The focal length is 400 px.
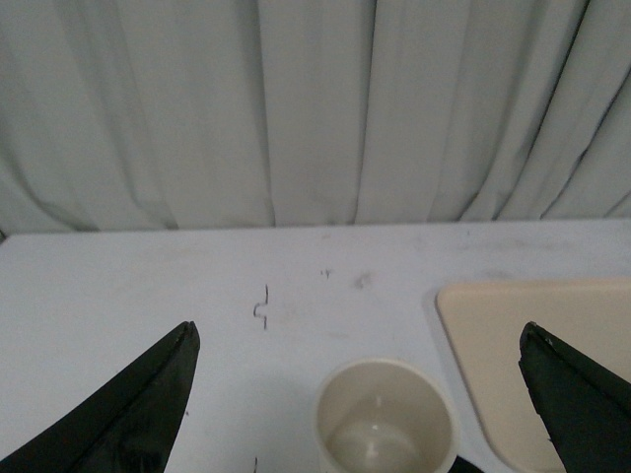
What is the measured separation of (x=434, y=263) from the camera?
1.735 feet

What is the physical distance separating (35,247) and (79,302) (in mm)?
174

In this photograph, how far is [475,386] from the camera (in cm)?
36.8

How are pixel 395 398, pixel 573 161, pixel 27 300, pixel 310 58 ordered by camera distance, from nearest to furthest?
1. pixel 395 398
2. pixel 310 58
3. pixel 27 300
4. pixel 573 161

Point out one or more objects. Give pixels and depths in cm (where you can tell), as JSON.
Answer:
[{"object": "mug", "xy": [386, 419], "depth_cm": 32.8}, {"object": "plate", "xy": [505, 363]}]

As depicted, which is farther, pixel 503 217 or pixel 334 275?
pixel 503 217

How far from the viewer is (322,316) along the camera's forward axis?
0.45 metres

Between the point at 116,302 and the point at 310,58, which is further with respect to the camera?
the point at 116,302

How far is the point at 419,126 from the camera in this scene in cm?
48.4

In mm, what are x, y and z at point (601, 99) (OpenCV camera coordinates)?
(348, -174, 473)

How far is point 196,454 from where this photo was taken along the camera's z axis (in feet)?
1.05

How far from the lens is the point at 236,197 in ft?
1.81

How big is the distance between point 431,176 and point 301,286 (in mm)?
233

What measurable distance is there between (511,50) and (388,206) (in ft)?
0.79

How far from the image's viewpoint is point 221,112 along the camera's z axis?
0.46 meters

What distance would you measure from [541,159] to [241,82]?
404mm

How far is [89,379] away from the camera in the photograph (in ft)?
1.26

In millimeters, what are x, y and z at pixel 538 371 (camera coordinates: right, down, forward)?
(52, 30, 91)
